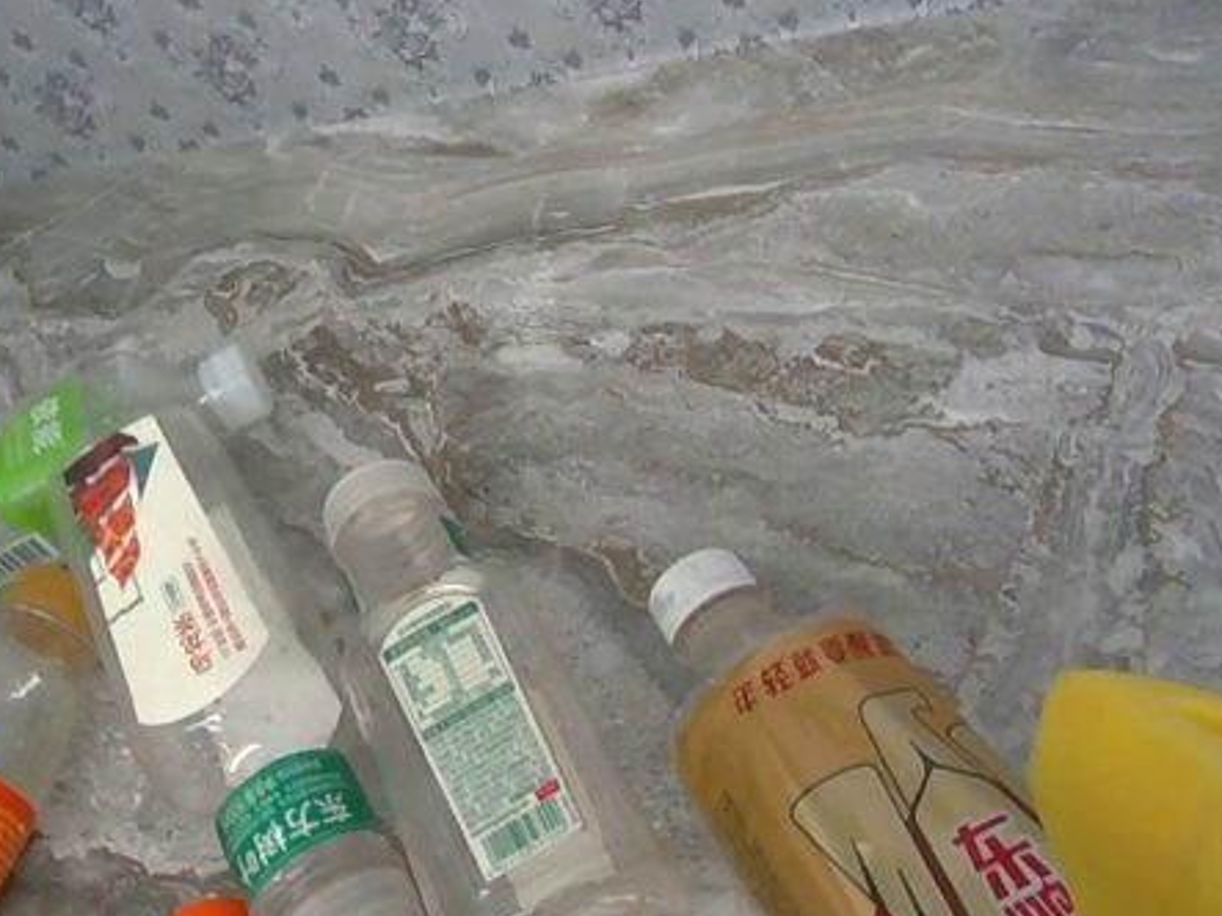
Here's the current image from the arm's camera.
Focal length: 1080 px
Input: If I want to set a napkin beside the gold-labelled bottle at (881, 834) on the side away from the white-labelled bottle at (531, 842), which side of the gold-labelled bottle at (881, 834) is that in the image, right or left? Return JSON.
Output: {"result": "right"}
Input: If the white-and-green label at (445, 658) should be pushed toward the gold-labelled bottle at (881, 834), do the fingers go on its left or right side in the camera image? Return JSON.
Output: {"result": "left"}
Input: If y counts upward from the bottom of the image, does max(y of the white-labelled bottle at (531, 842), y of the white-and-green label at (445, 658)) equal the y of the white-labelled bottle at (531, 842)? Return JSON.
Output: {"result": "no"}
